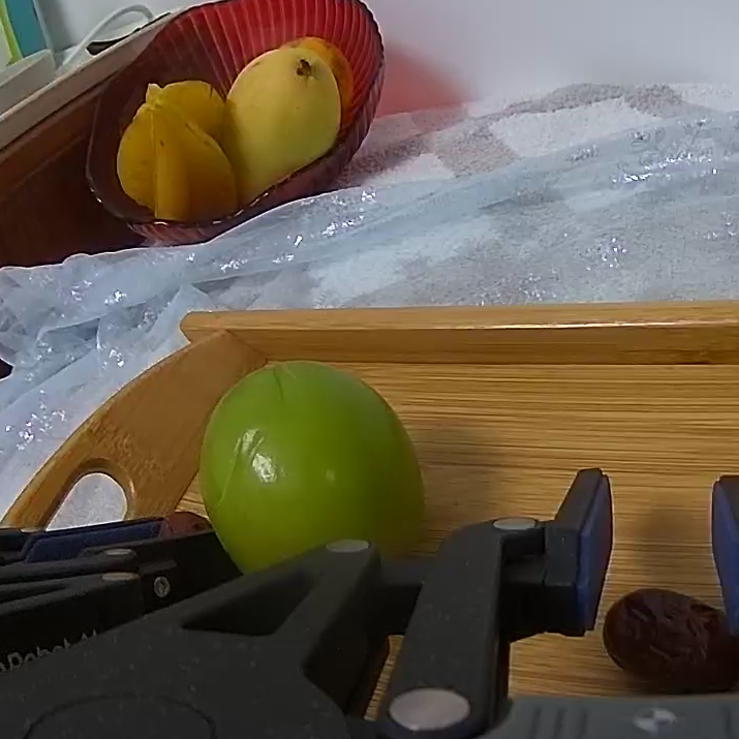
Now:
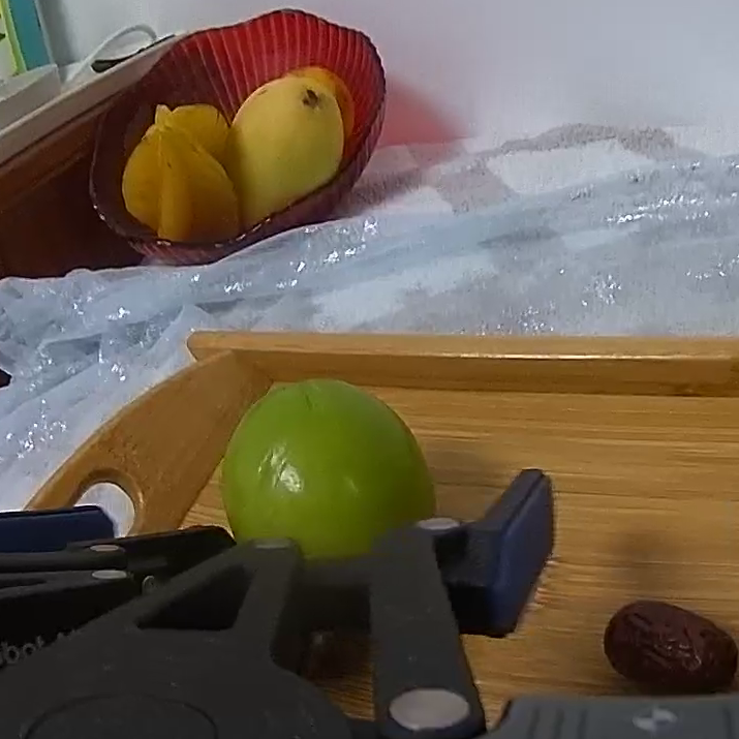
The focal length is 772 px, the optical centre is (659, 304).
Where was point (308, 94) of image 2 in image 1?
[302, 64]
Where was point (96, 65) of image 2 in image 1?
[92, 47]
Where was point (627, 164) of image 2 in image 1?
[633, 123]
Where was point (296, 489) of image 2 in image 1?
[269, 479]
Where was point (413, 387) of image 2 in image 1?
[410, 361]
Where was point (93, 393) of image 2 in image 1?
[92, 380]
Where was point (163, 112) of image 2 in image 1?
[154, 90]
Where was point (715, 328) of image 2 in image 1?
[725, 290]
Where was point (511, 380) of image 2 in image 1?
[509, 352]
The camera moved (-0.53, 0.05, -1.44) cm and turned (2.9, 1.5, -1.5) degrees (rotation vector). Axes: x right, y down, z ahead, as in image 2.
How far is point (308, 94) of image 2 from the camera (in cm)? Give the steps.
Same point in image 1: (302, 64)
Lens distortion: too large to triangulate
Estimated depth ~ 40.4 cm
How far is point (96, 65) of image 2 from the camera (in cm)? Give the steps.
Same point in image 1: (92, 47)
Lens distortion: too large to triangulate
Estimated depth ~ 51.8 cm
